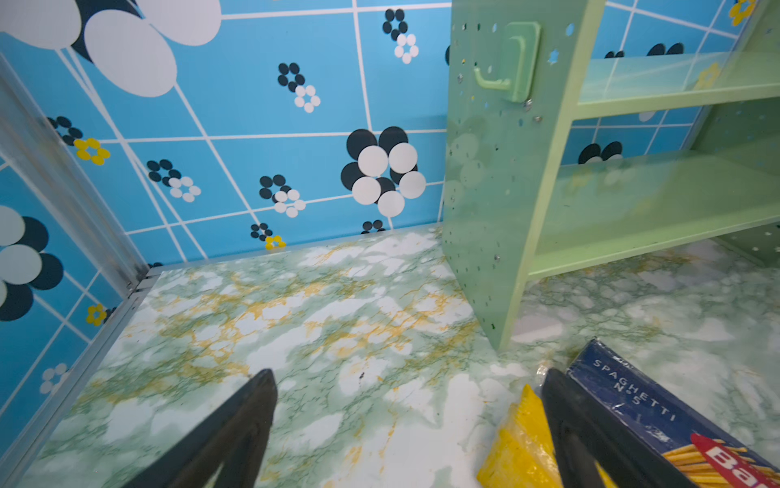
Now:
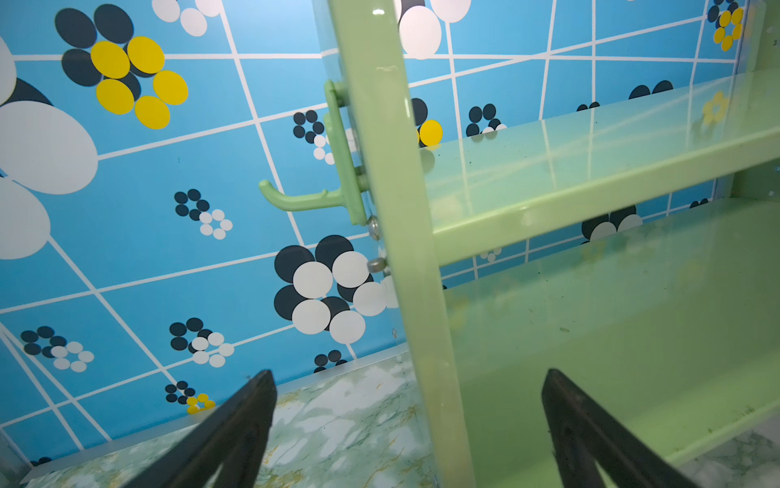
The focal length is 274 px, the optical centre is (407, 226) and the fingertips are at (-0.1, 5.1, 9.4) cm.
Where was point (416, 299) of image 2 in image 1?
[563, 139]
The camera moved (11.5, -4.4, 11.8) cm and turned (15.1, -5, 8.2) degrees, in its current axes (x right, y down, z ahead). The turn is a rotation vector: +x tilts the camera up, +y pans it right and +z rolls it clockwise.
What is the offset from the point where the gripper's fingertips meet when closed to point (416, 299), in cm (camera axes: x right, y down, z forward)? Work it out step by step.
Same point in image 1: (563, 139)
Lens distortion: small
With the camera's turn undone = (563, 139) rotated by (-15.1, 5, -8.2) degrees = (577, 189)
Parallax in x = 577 − 416 = 161 px
Pixels from centre = 577 − 407 = 170 px
Depth = (focal length × move right − pixels from centre × move ahead) / parallax = (274 × 11.5 − 170 × 11.8) / 161 = (3151 − 2006) / 161 = 1145 / 161 = 7.1 cm
Right of the camera = (x − centre x) × depth / focal length = (416 − 407) × 7.1 / 274 = 0.2 cm
Down from the camera = (y − centre y) × depth / focal length = (299 − 226) × 7.1 / 274 = 1.9 cm
Offset = (right, down, depth) − fingertips = (0.2, 1.9, 7.1) − (-0.1, 5.1, 9.4) = (0.3, -3.2, -2.3) cm
If I closed now, would that point be between the fingertips? no
